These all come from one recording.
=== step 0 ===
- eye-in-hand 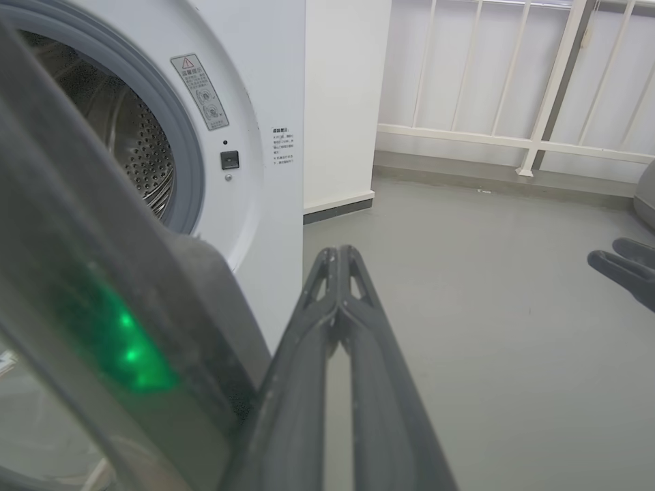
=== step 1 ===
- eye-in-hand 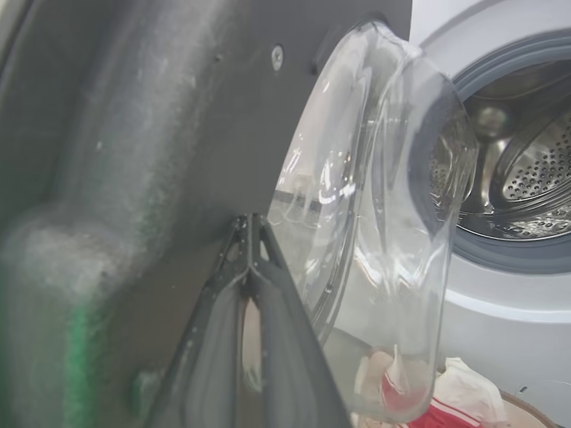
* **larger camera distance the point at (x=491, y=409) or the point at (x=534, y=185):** point at (x=534, y=185)
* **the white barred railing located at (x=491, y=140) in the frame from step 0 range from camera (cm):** 152
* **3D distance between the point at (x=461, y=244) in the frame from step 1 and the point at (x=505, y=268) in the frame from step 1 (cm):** 8
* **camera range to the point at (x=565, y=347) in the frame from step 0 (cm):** 79
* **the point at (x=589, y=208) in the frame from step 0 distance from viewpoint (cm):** 146
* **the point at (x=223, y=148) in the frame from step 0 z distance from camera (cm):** 41
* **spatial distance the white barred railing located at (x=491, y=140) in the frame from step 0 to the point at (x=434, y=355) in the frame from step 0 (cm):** 119
